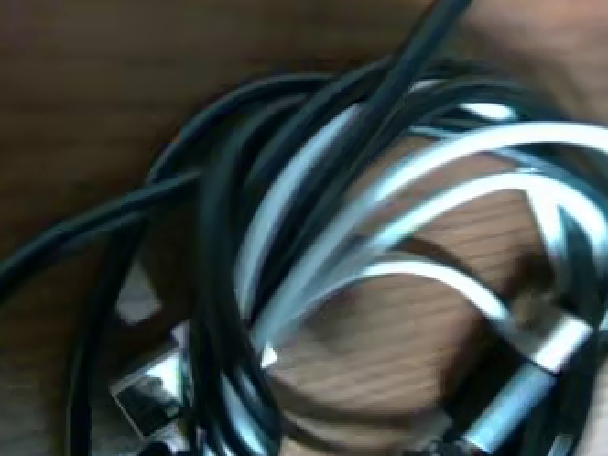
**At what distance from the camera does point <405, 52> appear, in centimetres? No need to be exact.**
9 cm.

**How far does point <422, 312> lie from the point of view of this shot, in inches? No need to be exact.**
5 in.

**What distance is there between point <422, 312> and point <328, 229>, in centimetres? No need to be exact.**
4 cm.

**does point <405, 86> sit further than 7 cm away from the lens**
Yes.

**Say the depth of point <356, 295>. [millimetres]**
113 mm.

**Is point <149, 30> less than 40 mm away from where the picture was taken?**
No.

